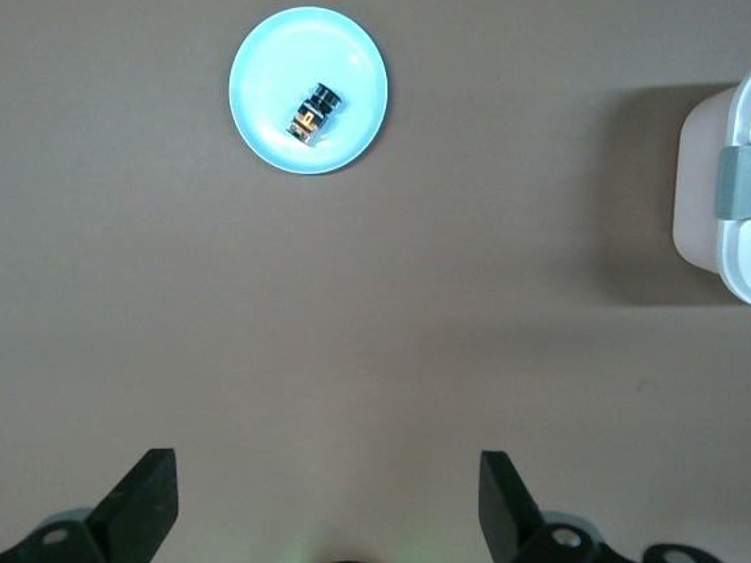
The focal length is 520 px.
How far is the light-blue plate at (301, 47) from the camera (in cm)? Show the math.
Actual span ≈ 18.5 cm
Opposite edges: (308, 7), (308, 173)
Span in pixels = 173 - 7 = 166 px
Depth = focal length × actual span / span in pixels = 520 × 18.5 / 166 = 58.0 cm
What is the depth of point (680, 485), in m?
0.674
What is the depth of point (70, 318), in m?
0.679
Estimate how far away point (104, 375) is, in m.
0.691
